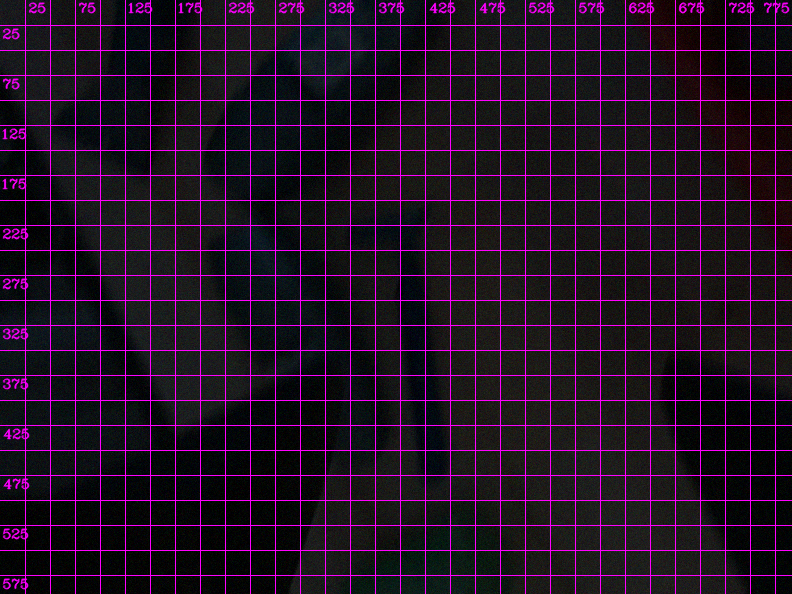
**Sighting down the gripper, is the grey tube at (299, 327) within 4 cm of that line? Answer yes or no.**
no

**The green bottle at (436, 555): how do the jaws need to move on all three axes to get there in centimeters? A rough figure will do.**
2 cm left; 12 cm down; 7 cm forward

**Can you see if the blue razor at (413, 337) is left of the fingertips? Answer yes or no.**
yes

